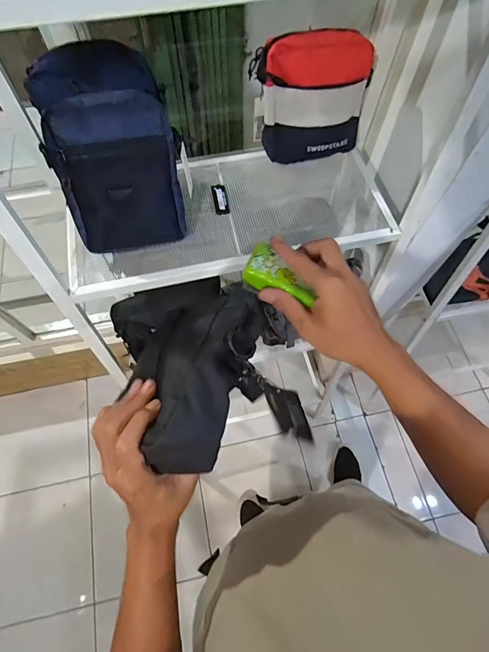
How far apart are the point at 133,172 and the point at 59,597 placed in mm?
1523

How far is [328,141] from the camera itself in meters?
0.64

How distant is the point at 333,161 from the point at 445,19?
293 mm

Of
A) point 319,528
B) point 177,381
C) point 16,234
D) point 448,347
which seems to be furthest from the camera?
point 448,347

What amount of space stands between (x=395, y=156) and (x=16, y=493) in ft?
5.33

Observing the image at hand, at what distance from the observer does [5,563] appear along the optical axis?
128.1 cm

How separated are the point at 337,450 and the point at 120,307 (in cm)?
104.1

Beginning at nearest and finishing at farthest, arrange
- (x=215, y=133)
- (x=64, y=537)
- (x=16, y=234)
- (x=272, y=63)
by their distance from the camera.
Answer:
1. (x=16, y=234)
2. (x=272, y=63)
3. (x=215, y=133)
4. (x=64, y=537)

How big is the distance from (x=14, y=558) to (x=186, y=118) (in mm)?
1580

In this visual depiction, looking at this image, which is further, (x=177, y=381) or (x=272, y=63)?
(x=272, y=63)

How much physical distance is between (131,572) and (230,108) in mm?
1095

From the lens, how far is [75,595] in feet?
4.33

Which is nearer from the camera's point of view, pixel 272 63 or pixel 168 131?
pixel 168 131

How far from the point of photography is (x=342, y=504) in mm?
391

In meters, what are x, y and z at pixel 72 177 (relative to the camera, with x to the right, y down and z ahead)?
(-0.231, -0.199, 0.491)

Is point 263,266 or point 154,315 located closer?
point 263,266

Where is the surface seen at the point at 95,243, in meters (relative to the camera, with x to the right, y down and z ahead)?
(-0.225, -0.124, 0.552)

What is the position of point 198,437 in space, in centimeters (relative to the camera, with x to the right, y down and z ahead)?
(-3.8, 9.2, 30.1)

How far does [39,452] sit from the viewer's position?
1.40m

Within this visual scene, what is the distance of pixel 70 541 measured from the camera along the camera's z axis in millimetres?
1384

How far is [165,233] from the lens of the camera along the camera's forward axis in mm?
564

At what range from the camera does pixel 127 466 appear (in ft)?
1.01

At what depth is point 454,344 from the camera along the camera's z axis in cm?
160.4
